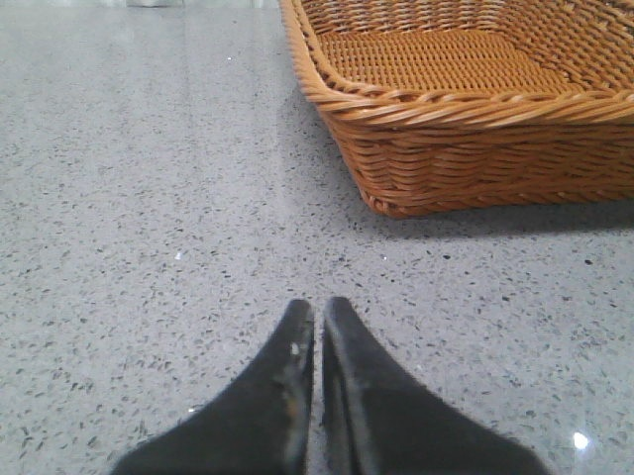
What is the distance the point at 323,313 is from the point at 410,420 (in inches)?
1.63

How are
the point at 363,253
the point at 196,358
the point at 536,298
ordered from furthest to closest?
the point at 363,253, the point at 536,298, the point at 196,358

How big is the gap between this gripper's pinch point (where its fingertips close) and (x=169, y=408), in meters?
0.059

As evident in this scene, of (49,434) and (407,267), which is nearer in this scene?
(49,434)

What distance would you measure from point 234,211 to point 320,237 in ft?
0.151

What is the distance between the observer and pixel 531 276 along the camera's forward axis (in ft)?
0.645

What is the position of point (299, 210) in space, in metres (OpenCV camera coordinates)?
(-0.009, -0.003, 0.234)

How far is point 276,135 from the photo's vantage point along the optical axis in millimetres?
302

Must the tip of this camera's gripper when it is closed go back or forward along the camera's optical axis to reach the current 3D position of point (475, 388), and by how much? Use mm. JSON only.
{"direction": "forward", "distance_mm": 38}

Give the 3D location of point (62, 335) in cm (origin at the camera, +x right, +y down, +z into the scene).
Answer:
(-8.8, 4.1, 17.0)

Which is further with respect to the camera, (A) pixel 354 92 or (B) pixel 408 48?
(B) pixel 408 48

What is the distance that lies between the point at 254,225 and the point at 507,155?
0.113m

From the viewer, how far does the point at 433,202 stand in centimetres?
21.8

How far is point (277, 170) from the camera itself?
26.5 cm

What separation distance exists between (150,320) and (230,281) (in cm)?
3.3

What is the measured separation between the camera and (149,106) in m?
0.337

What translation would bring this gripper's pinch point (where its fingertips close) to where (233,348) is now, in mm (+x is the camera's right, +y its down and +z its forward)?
(-28, 12, 50)

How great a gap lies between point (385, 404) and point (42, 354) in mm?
140

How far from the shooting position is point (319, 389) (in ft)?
0.349

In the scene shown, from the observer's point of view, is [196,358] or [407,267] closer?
[196,358]

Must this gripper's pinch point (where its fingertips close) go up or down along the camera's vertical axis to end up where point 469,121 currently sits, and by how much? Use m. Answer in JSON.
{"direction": "up", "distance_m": 0.066}

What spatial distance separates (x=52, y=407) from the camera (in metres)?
0.148

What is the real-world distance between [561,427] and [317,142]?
199 mm

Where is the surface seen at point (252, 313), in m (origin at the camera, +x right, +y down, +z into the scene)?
(-0.024, 0.035, 0.179)

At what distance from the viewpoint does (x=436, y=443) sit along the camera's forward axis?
56mm

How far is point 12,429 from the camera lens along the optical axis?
0.142 m

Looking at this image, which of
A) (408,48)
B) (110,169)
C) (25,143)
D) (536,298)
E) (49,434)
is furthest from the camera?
(408,48)
